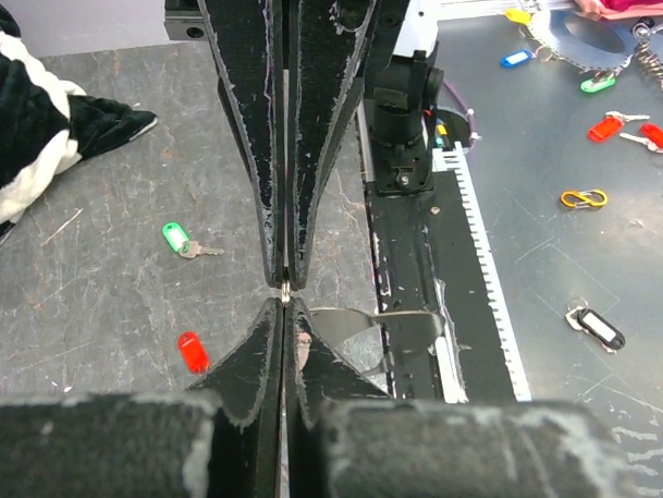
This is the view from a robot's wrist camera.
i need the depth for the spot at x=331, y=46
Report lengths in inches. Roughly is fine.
Roughly 4in.

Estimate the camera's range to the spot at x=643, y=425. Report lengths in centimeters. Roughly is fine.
Roughly 44cm.

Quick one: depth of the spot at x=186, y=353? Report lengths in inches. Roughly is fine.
Roughly 19in.

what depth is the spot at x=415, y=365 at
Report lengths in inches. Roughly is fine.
Roughly 19in.

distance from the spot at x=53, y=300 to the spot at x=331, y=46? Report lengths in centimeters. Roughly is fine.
Roughly 53cm.

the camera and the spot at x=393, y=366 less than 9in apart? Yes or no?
No.

